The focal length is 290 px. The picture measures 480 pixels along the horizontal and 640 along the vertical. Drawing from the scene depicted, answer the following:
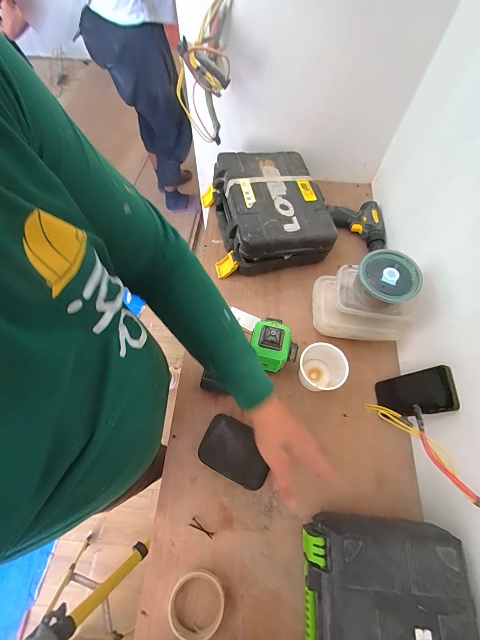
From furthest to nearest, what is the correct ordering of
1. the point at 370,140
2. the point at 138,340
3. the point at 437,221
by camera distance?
1. the point at 437,221
2. the point at 370,140
3. the point at 138,340

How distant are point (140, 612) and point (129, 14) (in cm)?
162.2

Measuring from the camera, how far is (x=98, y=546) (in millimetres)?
1155

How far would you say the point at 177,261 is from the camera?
1.181 feet

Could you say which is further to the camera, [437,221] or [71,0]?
[71,0]

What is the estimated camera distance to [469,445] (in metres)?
0.516

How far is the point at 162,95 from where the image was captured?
3.908 feet

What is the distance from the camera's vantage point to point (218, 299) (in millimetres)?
394

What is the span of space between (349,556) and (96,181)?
56.7 centimetres

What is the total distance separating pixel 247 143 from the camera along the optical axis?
877 millimetres

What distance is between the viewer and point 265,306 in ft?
2.396

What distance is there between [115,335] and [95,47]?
1.396m

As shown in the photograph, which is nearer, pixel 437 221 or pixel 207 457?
pixel 207 457

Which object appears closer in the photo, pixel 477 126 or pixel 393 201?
pixel 477 126

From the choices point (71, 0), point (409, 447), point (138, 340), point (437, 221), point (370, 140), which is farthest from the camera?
point (71, 0)

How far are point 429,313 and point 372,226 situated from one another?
0.317 meters

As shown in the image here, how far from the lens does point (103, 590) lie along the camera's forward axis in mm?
825

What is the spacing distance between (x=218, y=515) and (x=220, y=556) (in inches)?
2.38

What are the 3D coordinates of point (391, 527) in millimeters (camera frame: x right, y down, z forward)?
(234, 320, 444)

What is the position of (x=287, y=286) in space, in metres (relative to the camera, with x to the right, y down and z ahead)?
(0.125, -0.088, 0.750)

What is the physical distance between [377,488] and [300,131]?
2.820 ft

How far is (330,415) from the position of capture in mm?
619

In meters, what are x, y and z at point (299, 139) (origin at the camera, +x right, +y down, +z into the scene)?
(0.164, -0.498, 0.796)
